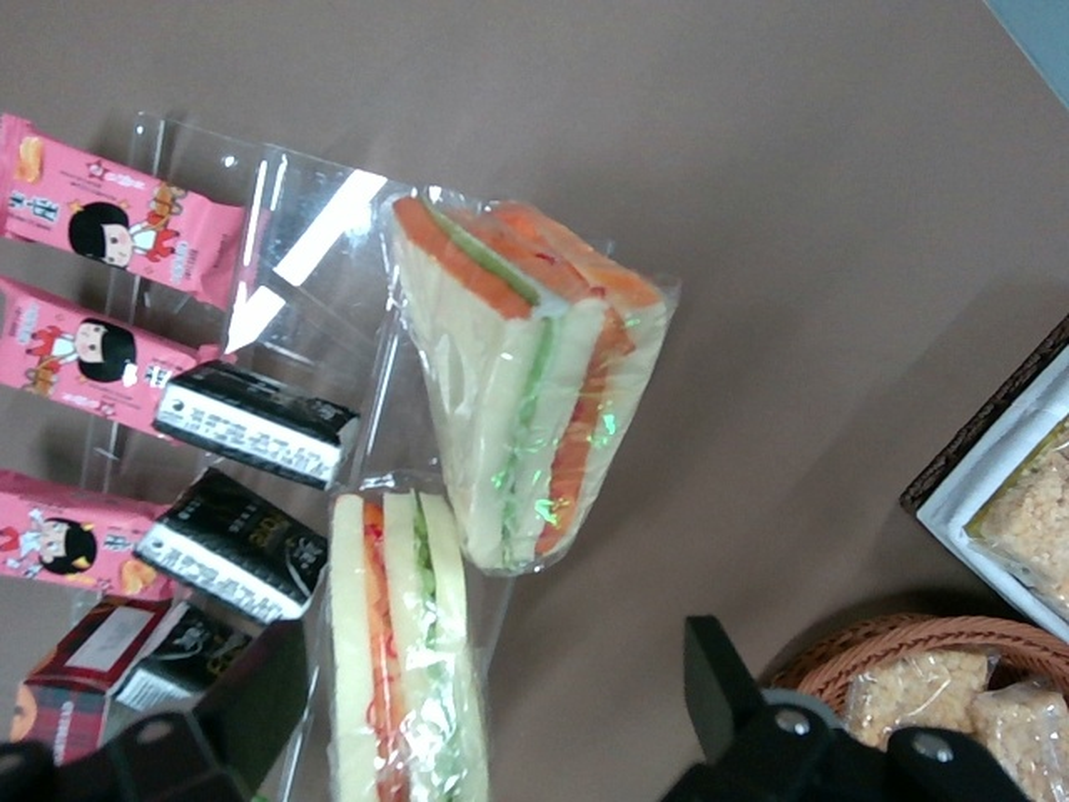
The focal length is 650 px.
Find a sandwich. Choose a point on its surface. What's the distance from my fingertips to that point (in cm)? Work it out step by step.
Where the fingertips would meet: at (501, 623), depth ≈ 15.5 cm
Sandwich: at (410, 734), depth ≈ 21.6 cm
Forward = object depth - fingertip depth = 21.6 - 15.5 = 6.1 cm
Right of the fingertips ≈ -3.5 cm
Down from the fingertips ≈ 5.9 cm
Total distance = √(forward² + right² + down²) = √(6.1² + (-3.5)² + 5.9²) = 9.2 cm
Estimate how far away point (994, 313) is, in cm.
43.8
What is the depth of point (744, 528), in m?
0.46
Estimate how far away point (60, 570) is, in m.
0.35
